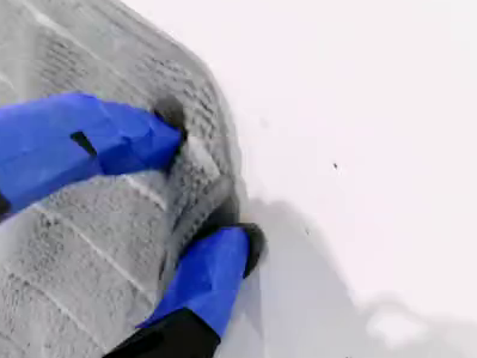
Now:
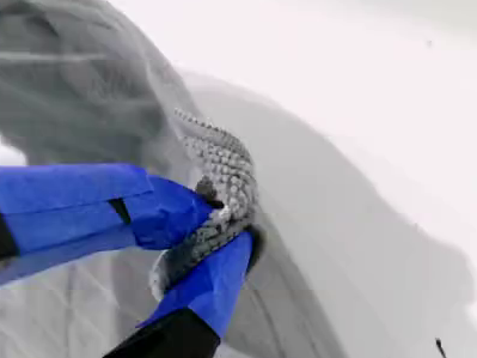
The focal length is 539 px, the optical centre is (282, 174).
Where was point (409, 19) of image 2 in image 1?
out of view
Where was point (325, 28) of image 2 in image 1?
out of view
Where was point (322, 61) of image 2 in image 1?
out of view
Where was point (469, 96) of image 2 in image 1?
out of view
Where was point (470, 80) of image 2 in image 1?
out of view
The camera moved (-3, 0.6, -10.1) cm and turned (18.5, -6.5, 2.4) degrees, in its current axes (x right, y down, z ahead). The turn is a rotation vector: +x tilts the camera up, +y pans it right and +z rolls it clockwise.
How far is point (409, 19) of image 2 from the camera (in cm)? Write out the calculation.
Same point in image 1: out of view, so can't triangulate
Depth ≈ 23.0 cm
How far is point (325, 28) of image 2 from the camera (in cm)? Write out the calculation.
Same point in image 1: out of view, so can't triangulate
Depth ≈ 25.5 cm
